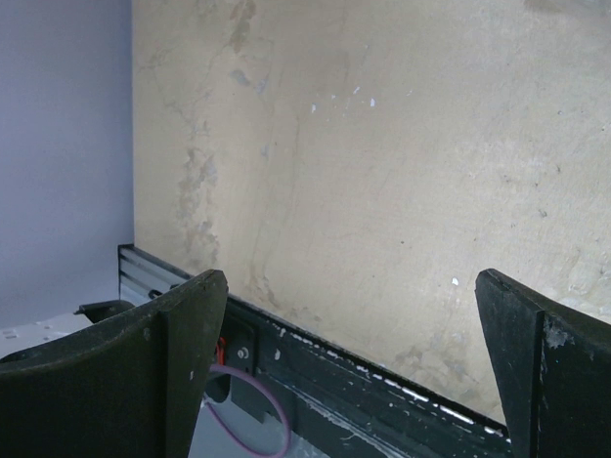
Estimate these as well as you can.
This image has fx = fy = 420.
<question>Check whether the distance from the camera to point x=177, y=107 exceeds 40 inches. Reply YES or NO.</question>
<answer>NO</answer>
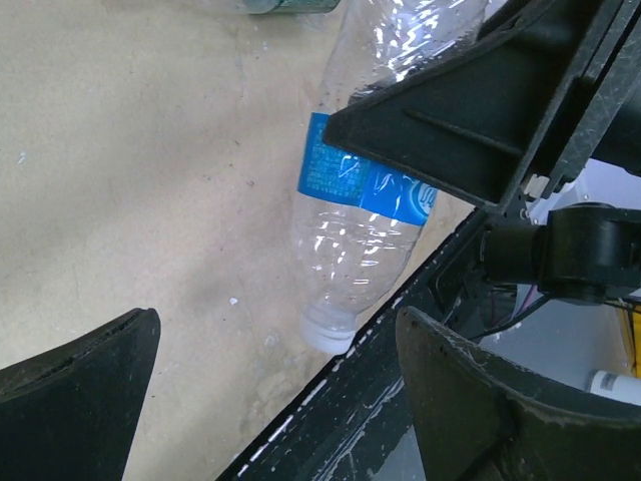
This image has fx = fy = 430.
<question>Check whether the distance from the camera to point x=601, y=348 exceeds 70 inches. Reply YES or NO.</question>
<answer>NO</answer>
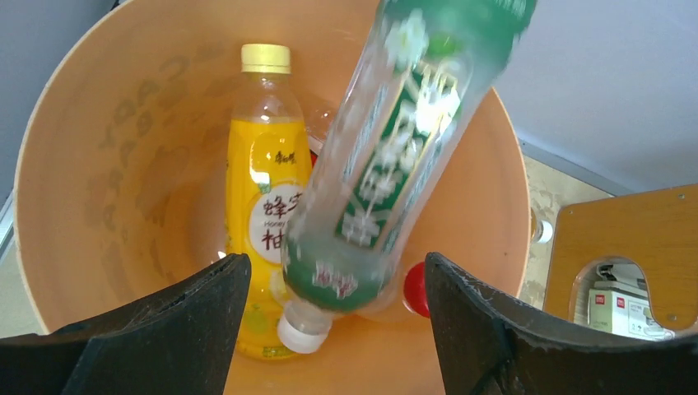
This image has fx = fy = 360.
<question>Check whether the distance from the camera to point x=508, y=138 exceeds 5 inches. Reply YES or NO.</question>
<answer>YES</answer>
